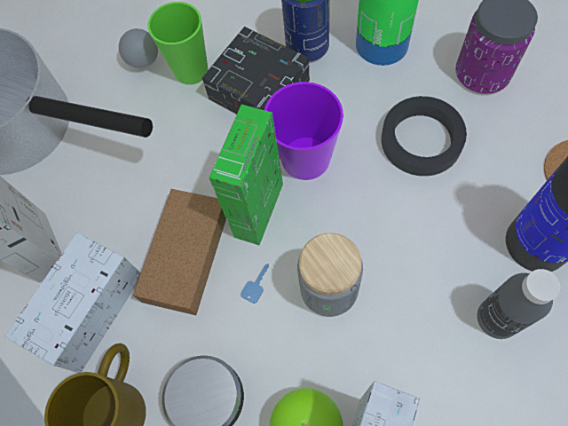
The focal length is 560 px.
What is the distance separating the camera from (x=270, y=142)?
595 mm

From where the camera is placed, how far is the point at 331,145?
64.4cm

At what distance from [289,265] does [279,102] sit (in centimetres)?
19.7

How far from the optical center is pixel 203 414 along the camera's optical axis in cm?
58.7

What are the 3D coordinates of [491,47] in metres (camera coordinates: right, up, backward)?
(0.251, 0.200, -0.670)

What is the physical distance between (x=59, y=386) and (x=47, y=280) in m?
0.123

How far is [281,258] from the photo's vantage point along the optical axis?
26.93 inches

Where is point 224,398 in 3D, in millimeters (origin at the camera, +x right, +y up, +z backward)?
(-62, -196, -591)

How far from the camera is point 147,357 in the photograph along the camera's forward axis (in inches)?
25.53

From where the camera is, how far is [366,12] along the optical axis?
711mm

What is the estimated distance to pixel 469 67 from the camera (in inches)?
28.49

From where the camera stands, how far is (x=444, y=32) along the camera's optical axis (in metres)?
0.800

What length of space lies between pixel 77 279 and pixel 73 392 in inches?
4.68

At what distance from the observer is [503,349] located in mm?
625

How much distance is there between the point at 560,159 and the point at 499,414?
329 mm

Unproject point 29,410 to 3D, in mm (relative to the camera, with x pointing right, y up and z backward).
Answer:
(-551, -428, -1220)

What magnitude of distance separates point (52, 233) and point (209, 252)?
0.211m

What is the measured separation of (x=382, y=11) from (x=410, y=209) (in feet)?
0.813
